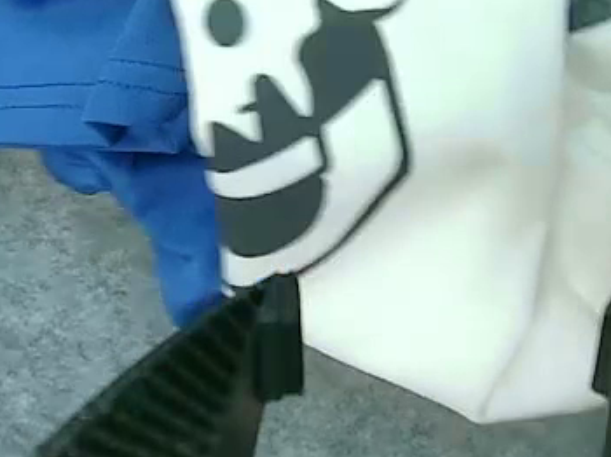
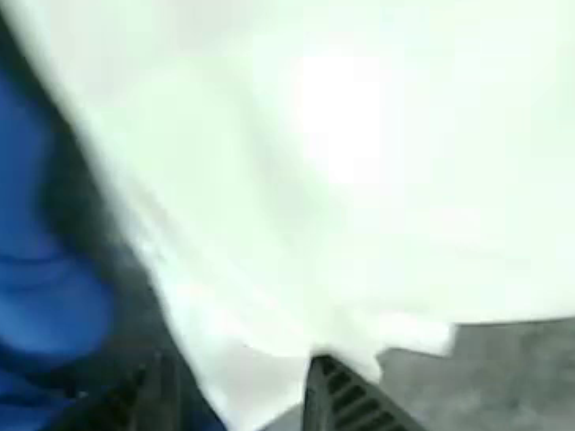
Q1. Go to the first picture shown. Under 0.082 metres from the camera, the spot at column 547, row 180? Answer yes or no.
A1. No

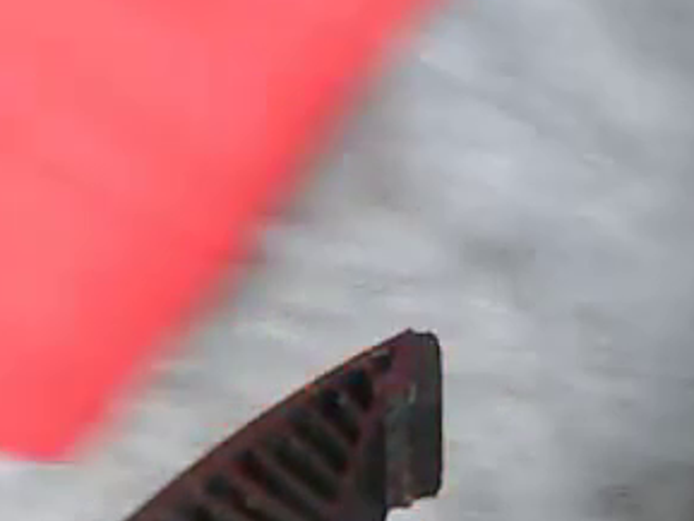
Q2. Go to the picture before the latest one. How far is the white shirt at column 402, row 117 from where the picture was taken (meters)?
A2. Roughly 0.128 metres from the viewpoint.

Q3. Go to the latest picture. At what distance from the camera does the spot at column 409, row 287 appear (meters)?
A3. That's 0.198 metres.

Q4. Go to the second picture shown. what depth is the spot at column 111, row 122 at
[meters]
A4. Roughly 0.117 metres from the viewpoint.

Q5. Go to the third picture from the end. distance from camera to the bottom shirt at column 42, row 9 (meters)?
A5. 0.234 metres or so.

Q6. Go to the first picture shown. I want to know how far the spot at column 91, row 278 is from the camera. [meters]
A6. About 0.267 metres from the camera.

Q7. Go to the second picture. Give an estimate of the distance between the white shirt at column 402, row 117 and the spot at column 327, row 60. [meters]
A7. ~0.017 metres

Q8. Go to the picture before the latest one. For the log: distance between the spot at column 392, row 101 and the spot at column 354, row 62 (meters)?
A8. 0.010 metres or so.

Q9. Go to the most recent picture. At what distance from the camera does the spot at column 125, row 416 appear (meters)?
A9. 0.217 metres, roughly.

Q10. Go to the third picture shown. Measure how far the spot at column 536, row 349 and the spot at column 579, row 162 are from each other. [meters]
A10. Roughly 0.038 metres in a straight line.

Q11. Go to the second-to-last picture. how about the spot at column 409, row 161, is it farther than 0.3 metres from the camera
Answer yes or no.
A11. No

